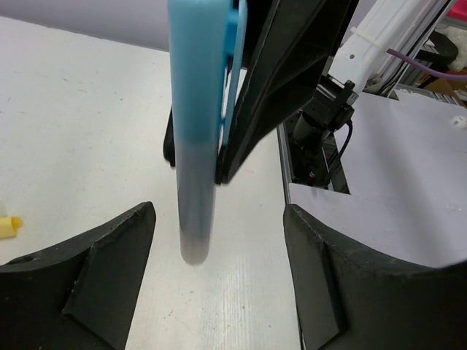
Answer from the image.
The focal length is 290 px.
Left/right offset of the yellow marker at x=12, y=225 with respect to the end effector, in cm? left by 24.4 centimetres
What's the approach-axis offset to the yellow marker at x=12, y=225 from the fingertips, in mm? 80 millimetres
